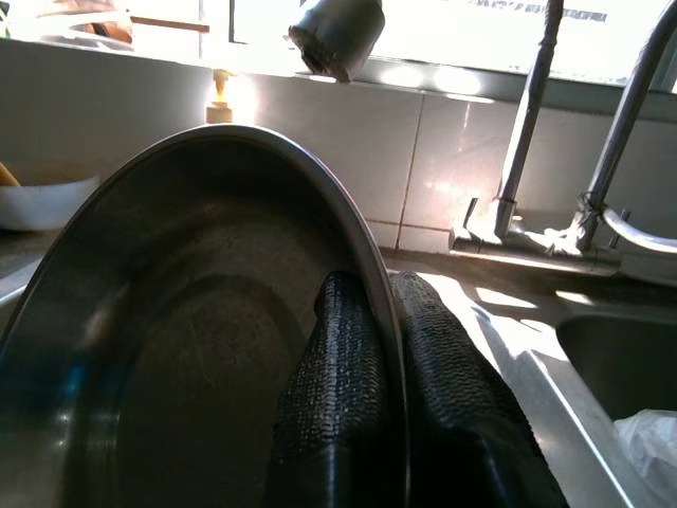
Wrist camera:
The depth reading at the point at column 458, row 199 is 52 centimeters.
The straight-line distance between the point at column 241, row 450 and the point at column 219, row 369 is 3 centimeters.
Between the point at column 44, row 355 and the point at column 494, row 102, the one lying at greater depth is the point at column 494, row 102.
